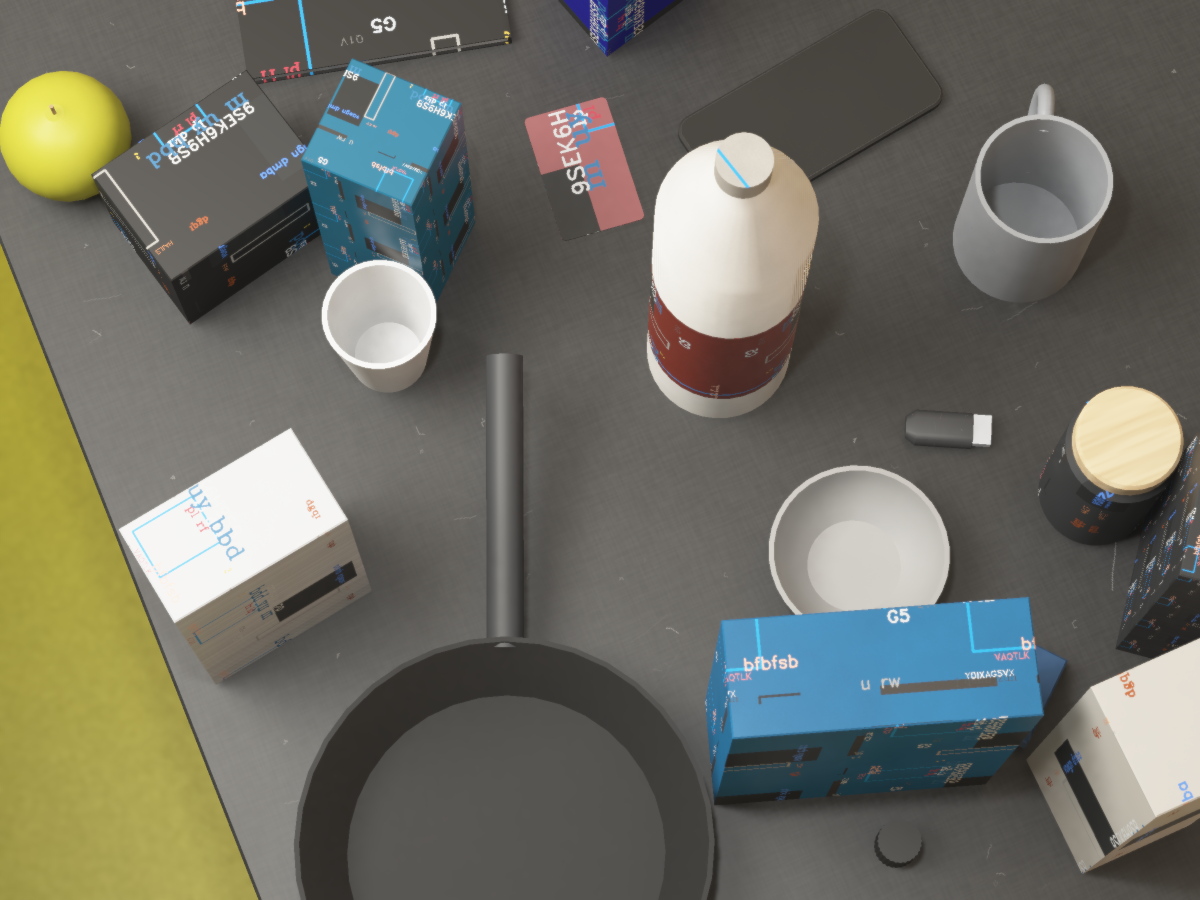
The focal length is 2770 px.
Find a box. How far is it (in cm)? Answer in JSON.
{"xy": [870, 699], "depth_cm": 142.5}
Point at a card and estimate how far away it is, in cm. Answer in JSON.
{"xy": [584, 169], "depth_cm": 174.3}
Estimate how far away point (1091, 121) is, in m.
1.754
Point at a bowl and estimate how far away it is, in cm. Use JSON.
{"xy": [858, 543], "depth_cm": 167.3}
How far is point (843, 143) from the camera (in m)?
1.740
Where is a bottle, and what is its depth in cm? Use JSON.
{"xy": [728, 274], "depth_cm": 146.7}
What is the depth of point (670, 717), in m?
1.602
